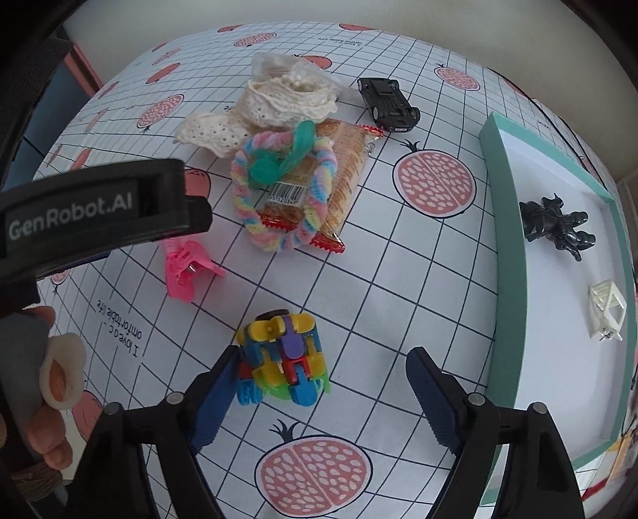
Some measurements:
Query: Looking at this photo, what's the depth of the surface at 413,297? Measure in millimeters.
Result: 135 millimeters
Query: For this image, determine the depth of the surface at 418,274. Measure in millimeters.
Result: 138 millimeters
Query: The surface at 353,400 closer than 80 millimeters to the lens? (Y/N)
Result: N
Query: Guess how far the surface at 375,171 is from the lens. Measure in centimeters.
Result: 15.6 centimeters
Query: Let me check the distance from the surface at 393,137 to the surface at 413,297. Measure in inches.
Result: 5.0 inches
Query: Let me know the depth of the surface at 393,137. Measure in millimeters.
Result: 165 millimeters
